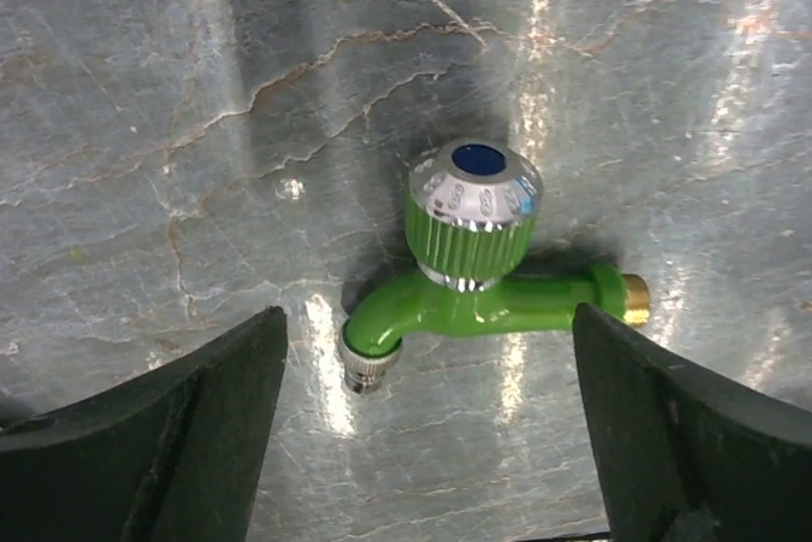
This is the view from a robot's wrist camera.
[request] Are the gripper and the faucet @ (474, 197) aligned to within 1 cm?
1: Yes 2: No
[reply] 2
